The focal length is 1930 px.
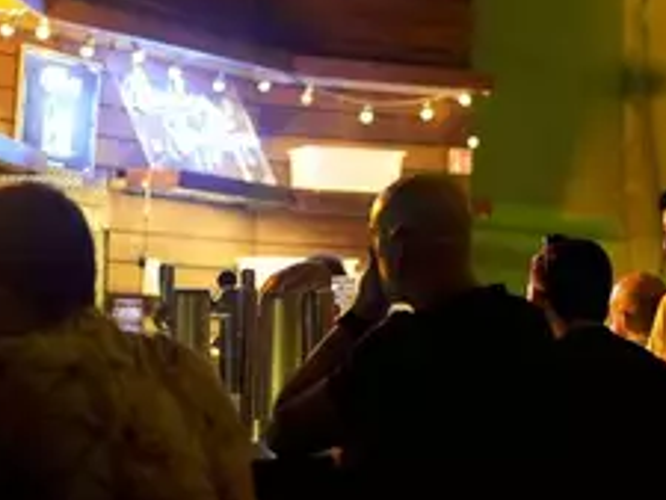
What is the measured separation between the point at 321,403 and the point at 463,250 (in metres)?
0.46

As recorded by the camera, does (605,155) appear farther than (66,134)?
Yes

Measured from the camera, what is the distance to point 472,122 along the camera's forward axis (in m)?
8.67

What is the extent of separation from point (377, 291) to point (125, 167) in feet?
11.9

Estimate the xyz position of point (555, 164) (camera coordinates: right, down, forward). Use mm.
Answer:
(1026, -398, 8866)

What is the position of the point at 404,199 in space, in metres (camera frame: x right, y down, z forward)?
(0.12, -0.08, 3.17)

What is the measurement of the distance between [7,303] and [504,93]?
6.49 meters

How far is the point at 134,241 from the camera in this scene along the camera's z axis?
24.8 ft

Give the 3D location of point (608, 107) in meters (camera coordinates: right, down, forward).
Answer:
(1.28, -0.66, 8.92)

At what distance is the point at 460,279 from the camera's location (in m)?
3.06

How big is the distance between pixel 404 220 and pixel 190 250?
188 inches

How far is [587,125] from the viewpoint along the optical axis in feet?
29.3

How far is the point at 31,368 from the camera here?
2.32 m

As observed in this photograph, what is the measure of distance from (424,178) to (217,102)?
15.9 ft

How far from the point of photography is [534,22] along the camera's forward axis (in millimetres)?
8822

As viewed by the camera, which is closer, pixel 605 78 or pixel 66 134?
pixel 66 134

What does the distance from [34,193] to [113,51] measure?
4.94m

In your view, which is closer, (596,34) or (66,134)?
(66,134)

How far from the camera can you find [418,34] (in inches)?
330

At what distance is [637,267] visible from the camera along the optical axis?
29.1 feet

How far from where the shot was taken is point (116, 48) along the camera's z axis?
24.1 feet
